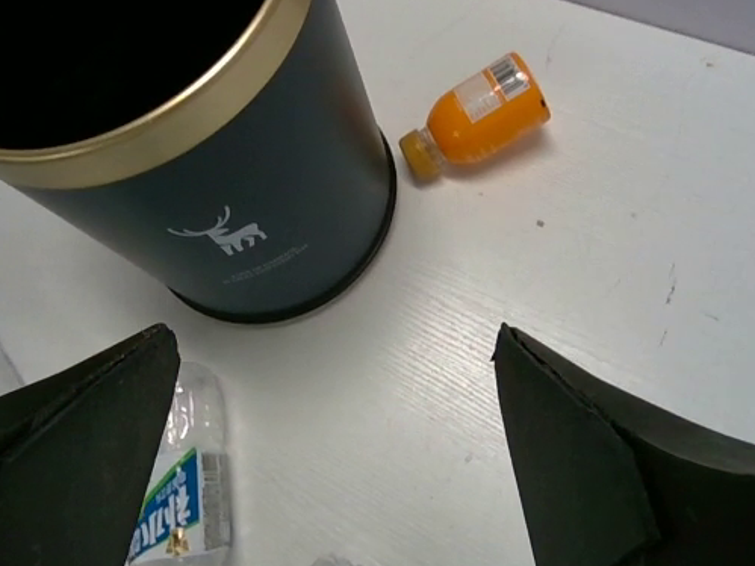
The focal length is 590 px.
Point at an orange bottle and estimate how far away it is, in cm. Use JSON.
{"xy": [500, 105], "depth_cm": 46.0}
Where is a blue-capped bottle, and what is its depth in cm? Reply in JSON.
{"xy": [183, 533], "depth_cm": 40.1}
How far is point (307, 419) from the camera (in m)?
0.472
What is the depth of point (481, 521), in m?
0.424
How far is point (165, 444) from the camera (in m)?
0.430
